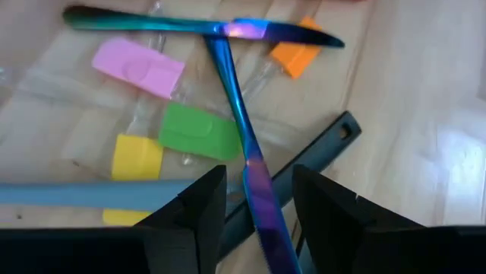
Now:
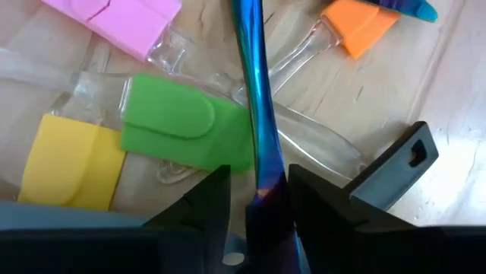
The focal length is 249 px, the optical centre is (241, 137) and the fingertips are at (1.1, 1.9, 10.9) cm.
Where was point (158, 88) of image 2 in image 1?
[178, 112]
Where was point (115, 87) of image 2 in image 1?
[152, 115]
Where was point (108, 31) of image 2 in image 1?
[148, 85]
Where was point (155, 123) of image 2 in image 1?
[179, 129]
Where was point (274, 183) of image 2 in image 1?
[255, 156]
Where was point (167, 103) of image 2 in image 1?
[184, 119]
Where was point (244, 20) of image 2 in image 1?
[222, 65]
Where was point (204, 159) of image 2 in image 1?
[208, 149]
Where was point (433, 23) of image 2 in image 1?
[344, 47]
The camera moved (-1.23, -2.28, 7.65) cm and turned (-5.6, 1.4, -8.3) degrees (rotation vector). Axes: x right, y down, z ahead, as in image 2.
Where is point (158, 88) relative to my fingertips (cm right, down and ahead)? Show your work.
Same point in image 1: (178, 112)
Lens distortion: small
Without the rotation = (178, 112) rotated by (5.6, -1.4, 8.3) degrees = (177, 77)
Shift in x = 177 - 158 = 19 px
Pixels from centre = 177 - 241 = -64 px
Depth = (focal length * move right - pixels from centre * move ahead) / shift = (249 * (-1.23) - (-64) * 7.65) / 19 = (-306.27 - (-489.6)) / 19 = 183.33 / 19 = 9.6 cm
Right of the camera = (x - centre x) * depth / focal length = (158 - 241) * 9.6 / 249 = -3.2 cm
Down from the camera = (y - centre y) * depth / focal length = (88 - 137) * 9.6 / 249 = -1.9 cm
From the fingertips = (right, down, depth) - fingertips = (-3.2, -1.9, 9.6) - (1.1, 1.9, 10.9) = (-4.3, -3.8, -1.3) cm
Between the fingers? no
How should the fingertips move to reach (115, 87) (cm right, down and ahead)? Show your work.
Same point in image 1: (152, 115)
Lens distortion: small
Without the rotation = (152, 115) rotated by (5.6, -1.4, 8.3) degrees = (150, 76)
Shift in x = 150 - 115 = 35 px
Pixels from centre = 150 - 241 = -91 px
Depth = (focal length * move right - pixels from centre * move ahead) / shift = (249 * (-1.23) - (-91) * 7.65) / 35 = (-306.27 - (-696.15)) / 35 = 389.88 / 35 = 11.1 cm
Right of the camera = (x - centre x) * depth / focal length = (115 - 241) * 11.1 / 249 = -5.6 cm
Down from the camera = (y - centre y) * depth / focal length = (87 - 137) * 11.1 / 249 = -2.2 cm
From the fingertips = (right, down, depth) - fingertips = (-5.6, -2.2, 11.1) - (1.1, 1.9, 10.9) = (-6.7, -4.1, 0.2) cm
Between the fingers? no
